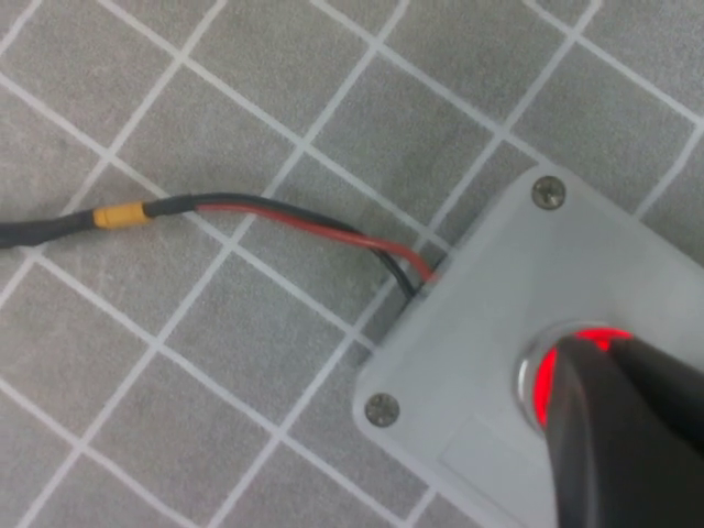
(1) Depth estimate for the point at (x=481, y=179), please. Tell me briefly.
Solution: About 214mm.
(2) What's the depth of the point at (x=102, y=446) in this frame? Tell me briefly.
Solution: 218mm.
(3) Distance between the point at (x=102, y=446) and the red-and-black lead at (x=318, y=226) please
Tell me briefly.
Solution: ~100mm
(4) What's the depth of the point at (x=563, y=61) in this frame? Tell me briefly.
Solution: I'd say 215mm.
(5) What is the distance between the camera and the red-and-black lead at (x=318, y=226)? Tell me briefly.
Solution: It's 213mm away.
